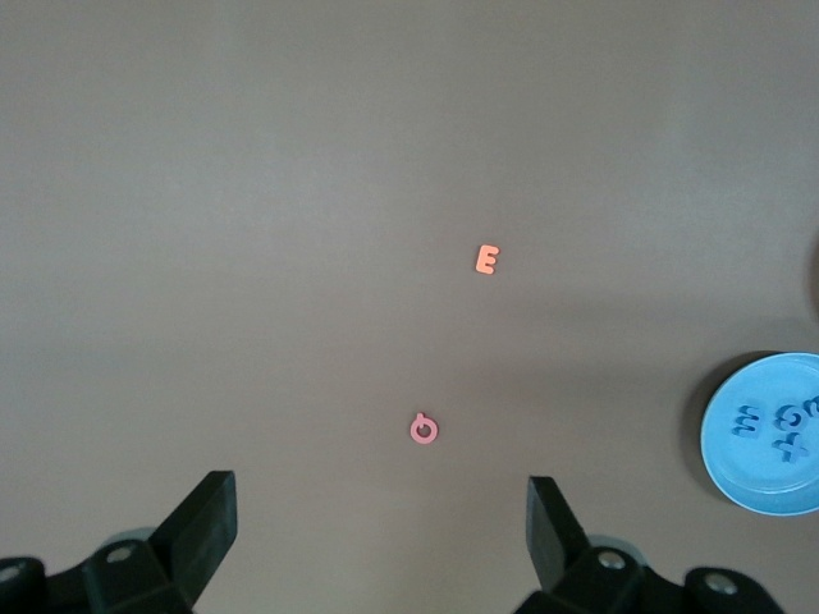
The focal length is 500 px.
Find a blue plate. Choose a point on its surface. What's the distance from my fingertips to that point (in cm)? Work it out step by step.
Where the fingertips would meet: pixel (382, 499), depth ≈ 16.4 cm
Blue plate: pixel (760, 422), depth ≈ 58.7 cm
Forward = object depth - fingertip depth = 58.7 - 16.4 = 42.3 cm
Right of the fingertips ≈ 42.6 cm
Down from the fingertips ≈ 7.0 cm
Straight-line distance = √(forward² + right² + down²) = √(42.3² + 42.6² + 7.0²) = 60.4 cm
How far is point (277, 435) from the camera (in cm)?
62.5
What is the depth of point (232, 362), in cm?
61.5
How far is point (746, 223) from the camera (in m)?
0.565
